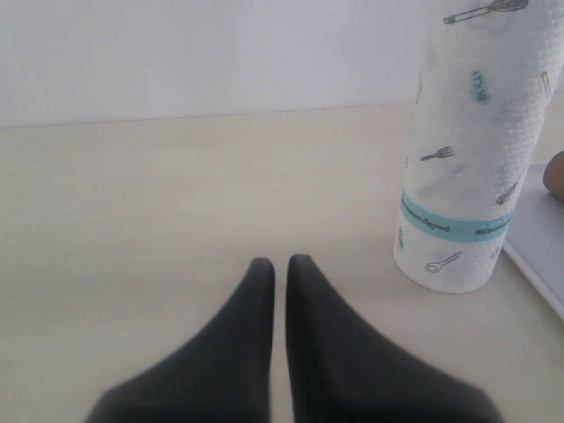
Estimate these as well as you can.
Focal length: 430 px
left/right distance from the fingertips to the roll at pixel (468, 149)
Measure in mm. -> For the roll at pixel (468, 149): 120 mm to the right.
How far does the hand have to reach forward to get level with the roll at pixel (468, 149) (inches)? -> Something like 7 in.
